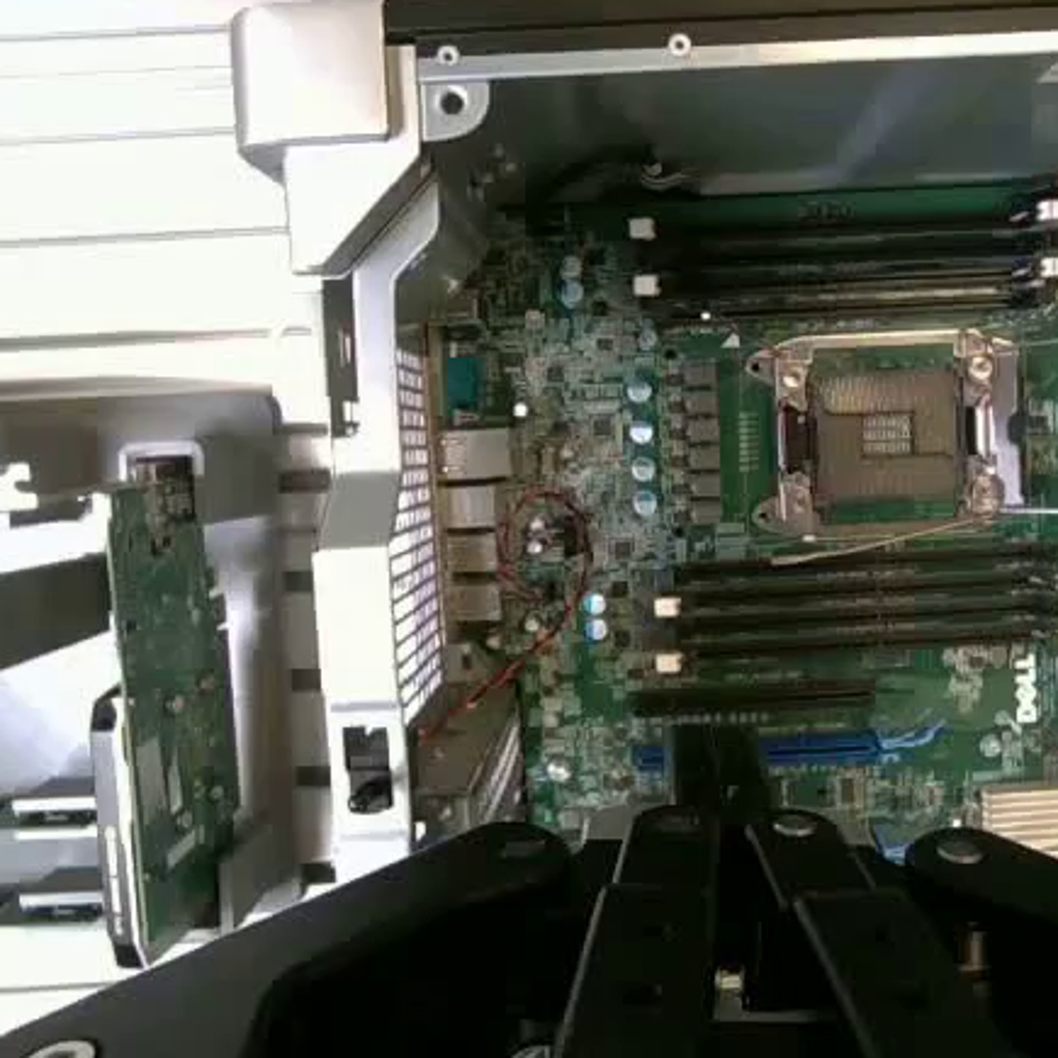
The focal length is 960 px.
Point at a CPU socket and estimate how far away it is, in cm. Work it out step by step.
Location: (893, 419)
Edges: (777, 438), (1008, 428)
Apparent span = √((1008 − 777)² + (438 − 428)²) = 231 px
Actual span ≈ 8.5 cm
Depth = focal length × actual span / apparent span = 960 × 8.5 / 231 = 35.3 cm
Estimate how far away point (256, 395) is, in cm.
37.7
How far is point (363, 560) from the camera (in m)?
0.209
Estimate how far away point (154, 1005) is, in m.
0.075
